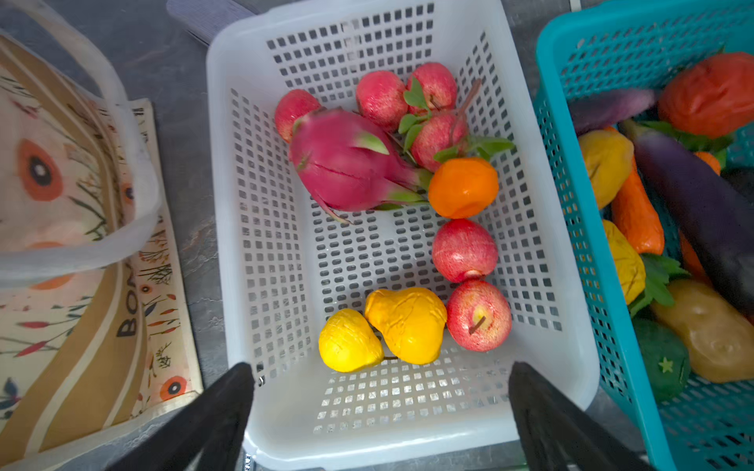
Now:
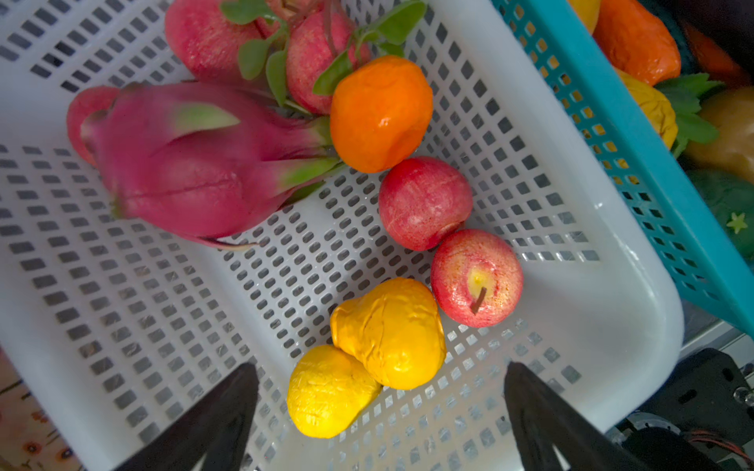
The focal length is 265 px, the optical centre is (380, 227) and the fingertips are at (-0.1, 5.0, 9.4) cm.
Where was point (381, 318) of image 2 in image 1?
[412, 304]
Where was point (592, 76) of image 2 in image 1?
[589, 225]
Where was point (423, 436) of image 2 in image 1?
[404, 397]
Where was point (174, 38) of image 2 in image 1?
[364, 90]
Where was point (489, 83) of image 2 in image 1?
[533, 200]
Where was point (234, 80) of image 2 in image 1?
[384, 126]
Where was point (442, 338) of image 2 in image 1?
[441, 342]
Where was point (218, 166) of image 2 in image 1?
[363, 169]
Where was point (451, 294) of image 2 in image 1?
[460, 314]
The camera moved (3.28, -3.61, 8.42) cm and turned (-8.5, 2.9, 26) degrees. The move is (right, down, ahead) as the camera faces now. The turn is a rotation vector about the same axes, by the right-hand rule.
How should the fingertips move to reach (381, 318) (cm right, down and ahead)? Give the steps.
In image 1: (412, 304)
Lens distortion: small
With the camera's turn undone = (412, 304) rotated by (8.5, -2.9, -26) degrees = (419, 246)
Disparity in y = 246 - 318 = -72 px
Pixels from centre = 246 - 227 = 19 px
Depth = (focal length × move down - pixels from centre × move ahead) / disparity = (265 × (-3.61) - 19 × 8.42) / (-72) = (-956.65 - 159.98) / (-72) = -1116.63 / (-72) = 15.5 cm
Right of the camera ≈ 0.1 cm
Down from the camera ≈ 5.1 cm
Offset = (right, down, depth) - fingertips = (0.1, 5.1, 15.5) - (-0.1, 5.0, 9.4) = (0.2, 0.1, 6.1) cm
Between the fingers? no
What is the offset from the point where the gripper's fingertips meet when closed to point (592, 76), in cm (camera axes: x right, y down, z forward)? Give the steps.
In image 1: (589, 225)
Lens distortion: small
With the camera's turn undone = (589, 225) rotated by (8.5, -2.9, -26) degrees = (545, 98)
Disparity in x = 545 - 592 = -47 px
Pixels from centre = 545 - 380 = 165 px
Depth = (focal length × move right - pixels from centre × move ahead) / disparity = (265 × 3.28 - 165 × 8.42) / (-47) = (869.2 - 1389.3) / (-47) = -520.1 / (-47) = 11.1 cm
Right of the camera ≈ 8.9 cm
Down from the camera ≈ -5.9 cm
Offset = (right, down, depth) - fingertips = (8.9, -5.9, 11.1) - (-0.1, 5.0, 9.4) = (9.0, -10.9, 1.7) cm
Between the fingers? no
